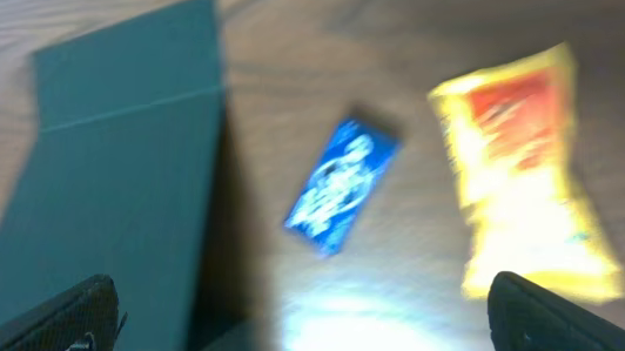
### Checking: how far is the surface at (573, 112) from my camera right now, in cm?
The camera is 21 cm from the surface at (573, 112).

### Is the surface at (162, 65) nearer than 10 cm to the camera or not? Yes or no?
No

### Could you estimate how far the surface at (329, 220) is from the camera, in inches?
About 9 in from the camera.

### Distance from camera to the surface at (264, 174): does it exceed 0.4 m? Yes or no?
No

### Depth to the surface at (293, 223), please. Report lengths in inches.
9 in, roughly.

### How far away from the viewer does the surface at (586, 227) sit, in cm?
I'd say 21 cm.

